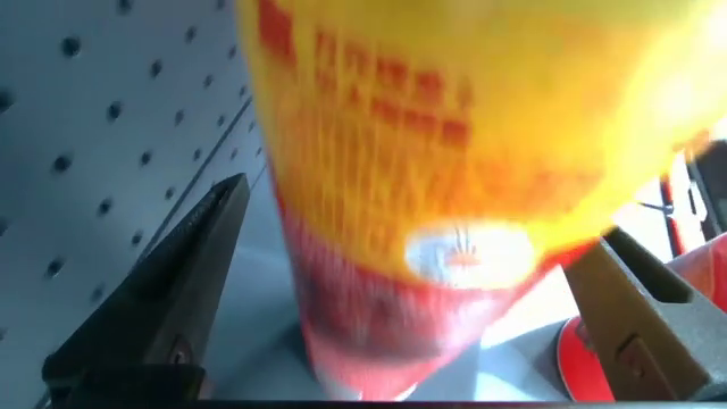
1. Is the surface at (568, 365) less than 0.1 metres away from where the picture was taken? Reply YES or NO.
NO
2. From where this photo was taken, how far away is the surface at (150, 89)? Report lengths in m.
0.142 metres
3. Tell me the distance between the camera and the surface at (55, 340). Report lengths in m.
0.127 metres
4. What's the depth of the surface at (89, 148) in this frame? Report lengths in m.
0.121 metres
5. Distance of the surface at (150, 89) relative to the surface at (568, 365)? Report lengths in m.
0.237 metres
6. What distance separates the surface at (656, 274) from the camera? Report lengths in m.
0.085 metres
